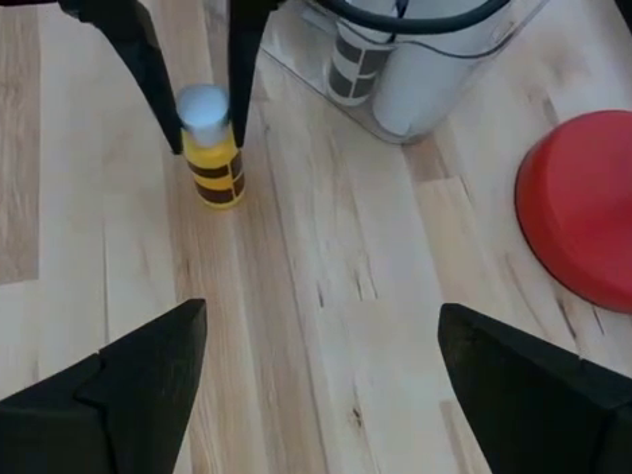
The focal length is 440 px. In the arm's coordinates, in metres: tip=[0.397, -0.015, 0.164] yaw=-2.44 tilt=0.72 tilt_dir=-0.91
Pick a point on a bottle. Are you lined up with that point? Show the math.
Bottle: at (213, 170)
Where the gripper would land if lowered vertically: (291, 371)
Error right in the image ~ -0.047 m
Error up in the image ~ 0.104 m
Image right, in the arm's axes = (cos(yaw), sin(yaw)) = (cos(-2.44), sin(-2.44)) = (-0.764, -0.645)
Image up, in the arm's axes = (-sin(yaw), cos(yaw)) = (0.645, -0.764)
Move = error right * image right + error up * image up = -0.047 * (-0.764, -0.645) + 0.104 * (0.645, -0.764) = (0.103, -0.049) m
New position = tip + move = (0.397, -0.015) + (0.103, -0.049) = (0.500, -0.064) m
Distance to move = sqrt(0.103**2 + (-0.049)**2) = 0.114 m
Lined up (within 0.02 m)? 0.114 >= 0.02, so no
